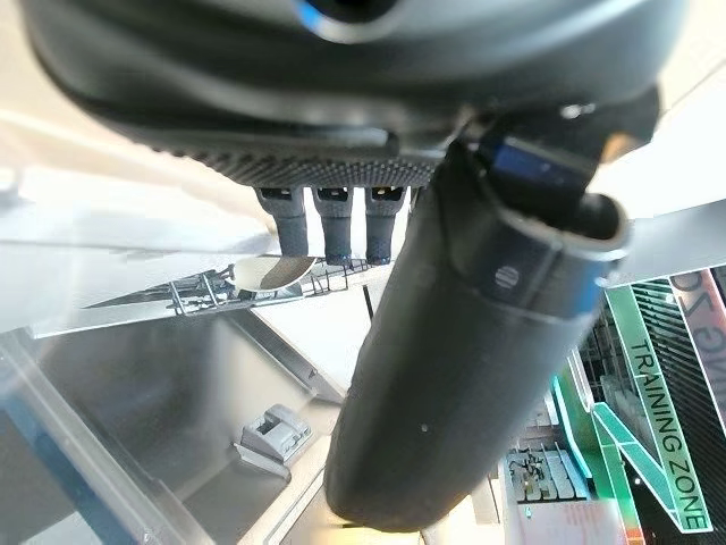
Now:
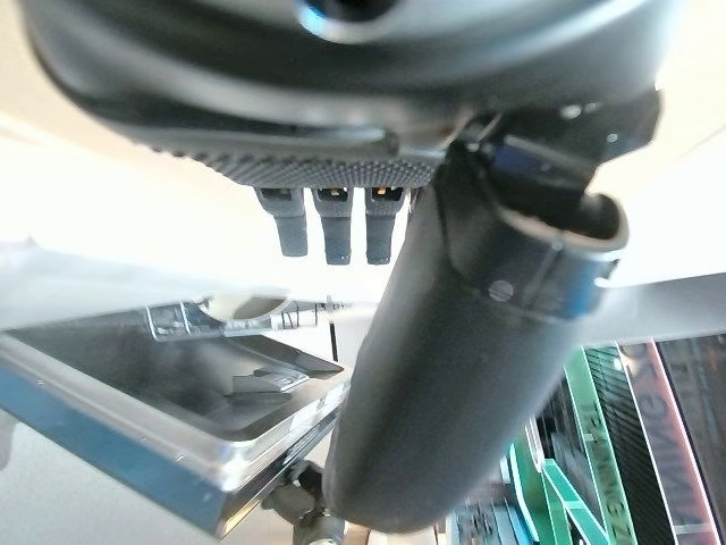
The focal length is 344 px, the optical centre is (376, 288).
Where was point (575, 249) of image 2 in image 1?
on the gripper
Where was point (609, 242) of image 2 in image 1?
on the gripper
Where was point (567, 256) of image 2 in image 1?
on the gripper
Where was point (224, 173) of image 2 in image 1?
on the gripper
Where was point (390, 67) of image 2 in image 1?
on the gripper
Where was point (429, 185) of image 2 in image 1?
on the gripper
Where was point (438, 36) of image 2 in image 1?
on the gripper
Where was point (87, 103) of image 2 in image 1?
on the gripper
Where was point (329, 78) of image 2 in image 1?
on the gripper
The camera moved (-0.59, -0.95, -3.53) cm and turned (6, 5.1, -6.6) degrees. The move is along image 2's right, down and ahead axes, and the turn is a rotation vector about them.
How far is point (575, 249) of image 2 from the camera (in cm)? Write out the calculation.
Match in image 1: it moves with the camera, so can't triangulate
Estimated depth ~ 5.1 cm
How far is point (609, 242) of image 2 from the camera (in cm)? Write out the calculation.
Match in image 1: it moves with the camera, so can't triangulate
Estimated depth ~ 5.2 cm
